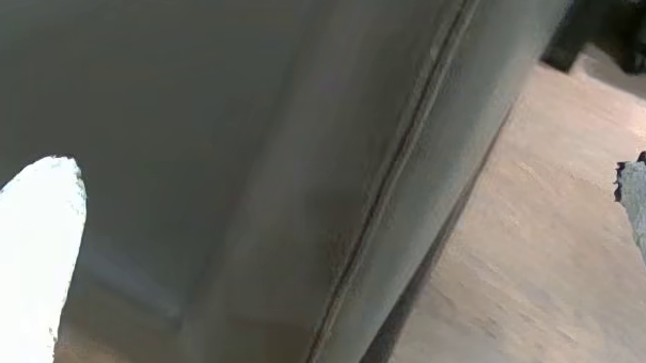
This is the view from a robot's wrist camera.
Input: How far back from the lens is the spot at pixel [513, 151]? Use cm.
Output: Close to 144.1 cm.
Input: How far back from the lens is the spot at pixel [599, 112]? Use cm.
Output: Close to 165.1 cm.
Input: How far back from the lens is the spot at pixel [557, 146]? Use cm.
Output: Close to 149.4 cm.
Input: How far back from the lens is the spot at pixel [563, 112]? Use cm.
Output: Close to 159.9 cm.
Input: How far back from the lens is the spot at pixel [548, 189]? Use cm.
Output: Close to 137.7 cm.
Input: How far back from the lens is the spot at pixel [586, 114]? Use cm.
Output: Close to 162.5 cm.
